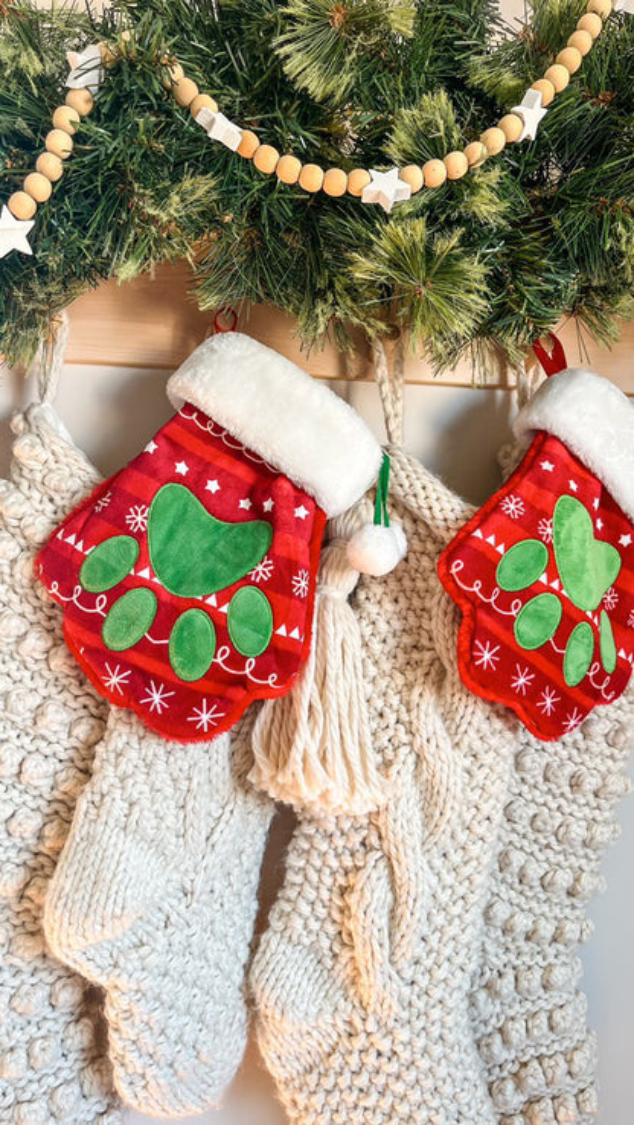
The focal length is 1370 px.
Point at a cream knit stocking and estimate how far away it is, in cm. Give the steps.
Location: (393, 871)
Opposite edges: (361, 1122), (439, 487)
Apparent size = √((439 − 361)² + (1122 − 487)²) = 640 px
Physical size ≈ 44.9 cm
Distance from the camera = focal length × physical size / apparent size = 1370 × 44.9 / 640 = 96.1 cm
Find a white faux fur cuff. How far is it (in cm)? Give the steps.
Location: (281, 416)
Opposite edges: (192, 352), (372, 482)
Apparent size = √((372 − 192)² + (482 − 352)²) = 222 px
Physical size ≈ 15.2 cm
Distance from the camera = focal length × physical size / apparent size = 1370 × 15.2 / 222 = 93.8 cm
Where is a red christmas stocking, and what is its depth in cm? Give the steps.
Location: (209, 541)
Opposite edges: (130, 706), (294, 368)
Apparent size = √((294 − 130)² + (706 − 368)²) = 376 px
Physical size ≈ 25.7 cm
Distance from the camera = focal length × physical size / apparent size = 1370 × 25.7 / 376 = 93.6 cm
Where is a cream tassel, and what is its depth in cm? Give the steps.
Location: (323, 714)
Opposite edges: (314, 811), (339, 540)
Apparent size = √((339 − 314)² + (811 − 540)²) = 272 px
Physical size ≈ 19.0 cm
Distance from the camera = focal length × physical size / apparent size = 1370 × 19.0 / 272 = 95.7 cm
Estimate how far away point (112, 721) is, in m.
0.939
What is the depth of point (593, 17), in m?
0.907
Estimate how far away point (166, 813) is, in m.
0.945
